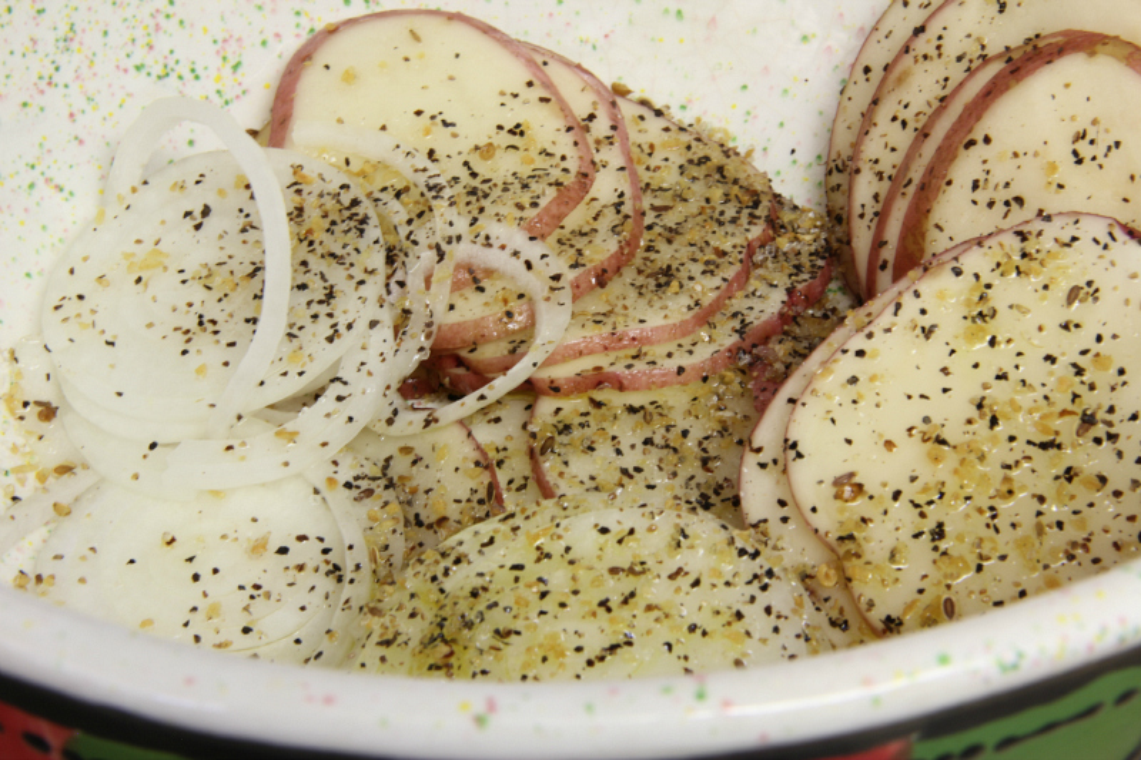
Query: Along the viewing direction, how far away is the thin onion slice at x=267, y=211? Use cm. A rough figure will do.
Result: 19 centimetres.
